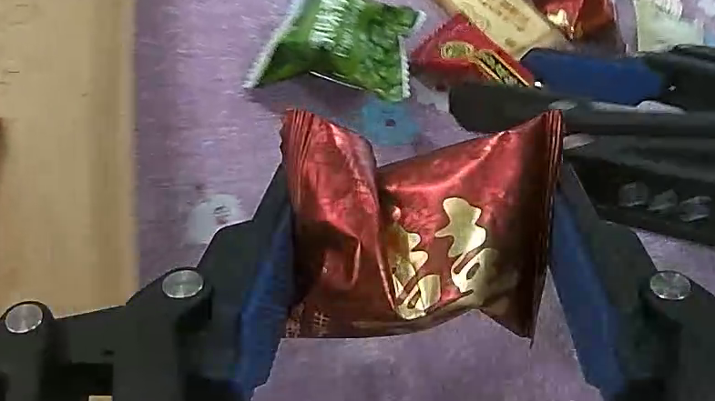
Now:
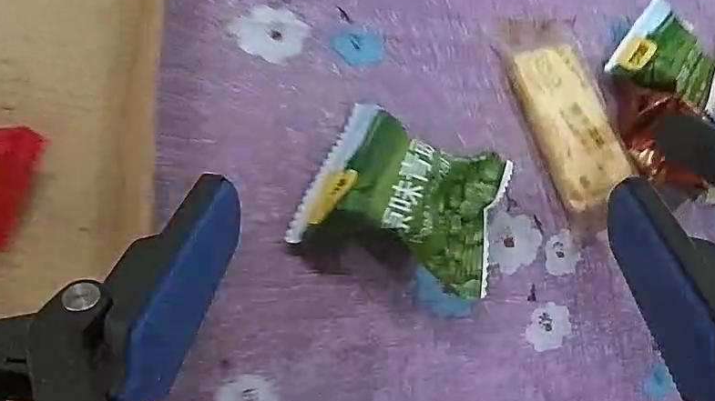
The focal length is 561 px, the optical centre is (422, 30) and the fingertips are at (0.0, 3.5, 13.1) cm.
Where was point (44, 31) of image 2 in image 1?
out of view
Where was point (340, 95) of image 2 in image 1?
out of view
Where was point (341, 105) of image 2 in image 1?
[284, 0]
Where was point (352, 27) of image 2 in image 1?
out of view
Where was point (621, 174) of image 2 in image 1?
[540, 32]
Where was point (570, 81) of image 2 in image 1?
out of view
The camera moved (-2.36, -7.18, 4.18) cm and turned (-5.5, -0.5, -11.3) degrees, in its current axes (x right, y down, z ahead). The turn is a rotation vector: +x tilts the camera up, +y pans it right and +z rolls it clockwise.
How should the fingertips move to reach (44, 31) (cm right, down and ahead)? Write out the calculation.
Match in image 1: out of view, so can't triangulate
Depth ≈ 15.0 cm
Right of the camera ≈ -12.2 cm
Down from the camera ≈ 0.0 cm
From the fingertips = (right, down, depth) - fingertips = (-12.2, 0.0, 15.0) - (0.0, 3.5, 13.1) = (-12.2, -3.5, 1.9) cm
Between the fingers? no
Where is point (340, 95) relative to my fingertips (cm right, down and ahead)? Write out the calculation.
Match in image 1: out of view, so can't triangulate
Depth ≈ 19.0 cm
Right of the camera = (x - centre x) · depth / focal length = (340 - 422) · 19.0 / 561 = -2.8 cm
Down from the camera = (y - centre y) · depth / focal length = (95 - 30) · 19.0 / 561 = 2.2 cm
From the fingertips = (right, down, depth) - fingertips = (-2.8, 2.2, 19.0) - (0.0, 3.5, 13.1) = (-2.8, -1.3, 5.9) cm
Between the fingers? no
